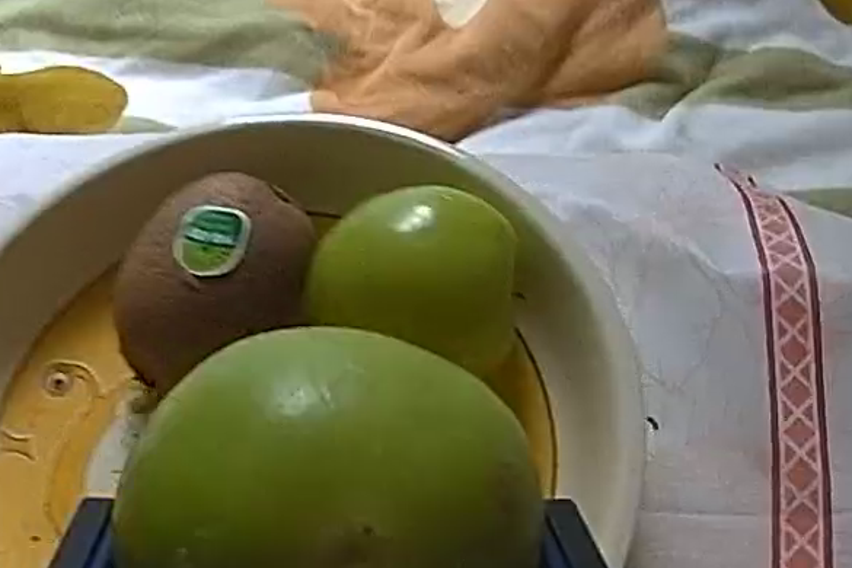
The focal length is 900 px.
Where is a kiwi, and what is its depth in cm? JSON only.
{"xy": [211, 270], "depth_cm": 22.8}
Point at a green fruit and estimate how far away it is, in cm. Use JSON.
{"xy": [324, 526], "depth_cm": 8.4}
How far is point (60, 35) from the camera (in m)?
0.64
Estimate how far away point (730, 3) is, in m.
0.54
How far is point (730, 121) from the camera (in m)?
0.49
